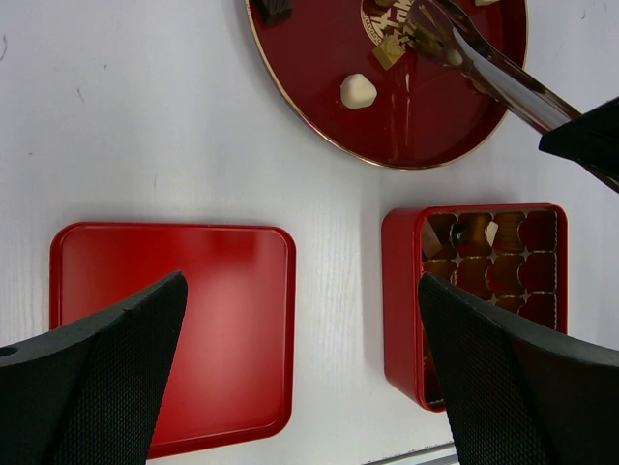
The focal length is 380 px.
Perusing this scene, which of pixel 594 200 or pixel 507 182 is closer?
pixel 507 182

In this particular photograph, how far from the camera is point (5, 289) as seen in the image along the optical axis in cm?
26.6

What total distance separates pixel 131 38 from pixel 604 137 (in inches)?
13.89

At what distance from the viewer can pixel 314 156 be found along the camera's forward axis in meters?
0.345

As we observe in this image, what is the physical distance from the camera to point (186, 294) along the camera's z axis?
0.150m

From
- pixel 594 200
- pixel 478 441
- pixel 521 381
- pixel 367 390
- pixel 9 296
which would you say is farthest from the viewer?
pixel 594 200

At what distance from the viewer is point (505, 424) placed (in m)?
0.086

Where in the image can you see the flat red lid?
(228, 329)

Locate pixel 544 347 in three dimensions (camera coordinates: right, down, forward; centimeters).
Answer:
(4.8, 2.3, 7.7)

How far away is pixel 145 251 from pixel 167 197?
46 mm

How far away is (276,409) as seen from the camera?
34.1 centimetres

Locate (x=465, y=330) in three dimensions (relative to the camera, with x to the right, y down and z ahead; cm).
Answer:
(4.4, 2.7, 10.7)

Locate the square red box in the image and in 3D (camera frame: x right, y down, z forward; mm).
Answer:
(398,292), at (81, 53, 350)

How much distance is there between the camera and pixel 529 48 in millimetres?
432

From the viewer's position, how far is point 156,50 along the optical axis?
0.970 feet

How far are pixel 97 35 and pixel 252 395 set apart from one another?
1.032ft

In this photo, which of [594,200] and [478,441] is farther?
[594,200]

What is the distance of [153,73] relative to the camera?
29.6 cm

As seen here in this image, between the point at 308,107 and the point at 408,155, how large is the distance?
11.1 cm
